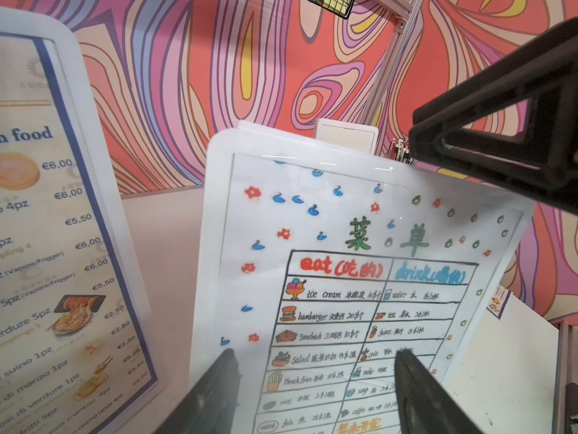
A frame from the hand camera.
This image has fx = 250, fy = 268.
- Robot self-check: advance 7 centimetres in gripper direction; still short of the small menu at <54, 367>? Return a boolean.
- false
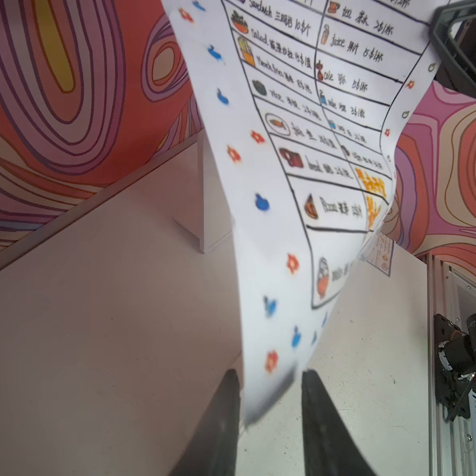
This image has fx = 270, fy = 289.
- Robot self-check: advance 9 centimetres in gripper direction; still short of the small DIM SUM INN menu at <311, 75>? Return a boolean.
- true
